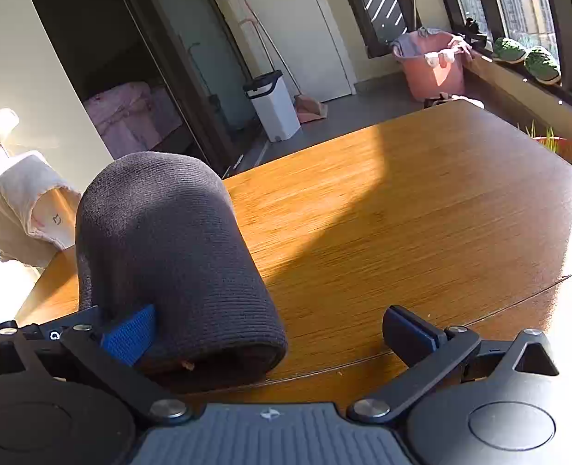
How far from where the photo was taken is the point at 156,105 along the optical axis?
1987mm

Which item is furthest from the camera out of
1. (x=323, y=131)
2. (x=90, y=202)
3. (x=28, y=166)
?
(x=323, y=131)

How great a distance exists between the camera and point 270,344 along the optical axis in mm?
145

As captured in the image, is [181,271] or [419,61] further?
[419,61]

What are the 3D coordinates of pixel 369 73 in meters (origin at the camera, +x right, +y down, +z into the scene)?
(0.581, -1.083, 2.143)

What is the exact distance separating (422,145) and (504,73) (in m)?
1.41

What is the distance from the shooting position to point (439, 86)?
60.52 inches

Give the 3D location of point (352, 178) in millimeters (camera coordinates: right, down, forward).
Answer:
(55, -44, 281)

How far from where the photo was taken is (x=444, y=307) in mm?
153

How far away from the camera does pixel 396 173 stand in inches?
10.29

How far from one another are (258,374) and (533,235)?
16.7cm

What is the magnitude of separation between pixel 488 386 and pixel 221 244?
13.3 cm

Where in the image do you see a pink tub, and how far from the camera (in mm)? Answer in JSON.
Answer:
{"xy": [434, 67], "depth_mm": 1482}

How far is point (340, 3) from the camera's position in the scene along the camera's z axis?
74.20 inches

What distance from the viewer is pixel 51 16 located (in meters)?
1.15

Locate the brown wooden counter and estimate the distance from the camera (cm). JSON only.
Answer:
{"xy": [428, 208], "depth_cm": 21.4}

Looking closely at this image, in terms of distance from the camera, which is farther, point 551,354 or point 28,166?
point 28,166

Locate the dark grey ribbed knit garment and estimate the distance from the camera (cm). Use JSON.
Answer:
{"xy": [174, 263], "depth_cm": 15.6}

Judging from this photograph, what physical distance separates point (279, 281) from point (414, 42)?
6.730 ft

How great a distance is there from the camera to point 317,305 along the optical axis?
18.7 cm
